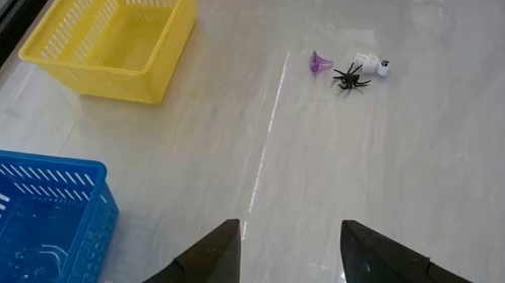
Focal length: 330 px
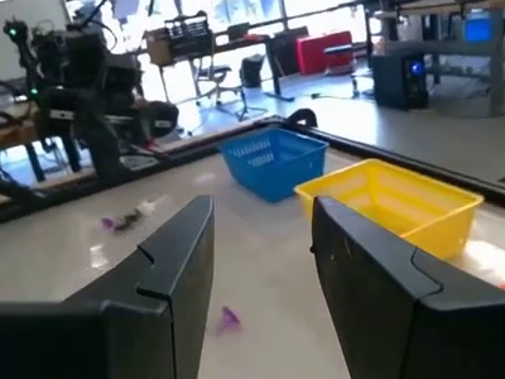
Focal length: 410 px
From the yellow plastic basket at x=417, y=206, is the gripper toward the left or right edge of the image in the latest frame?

Left

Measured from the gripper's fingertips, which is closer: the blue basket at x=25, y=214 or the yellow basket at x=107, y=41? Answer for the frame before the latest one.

The blue basket

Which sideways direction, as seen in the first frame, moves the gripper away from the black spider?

Left

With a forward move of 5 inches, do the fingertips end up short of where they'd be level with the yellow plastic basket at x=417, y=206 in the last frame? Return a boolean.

True

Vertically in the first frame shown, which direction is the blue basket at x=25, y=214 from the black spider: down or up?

Down

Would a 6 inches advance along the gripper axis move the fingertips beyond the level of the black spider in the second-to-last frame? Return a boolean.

False

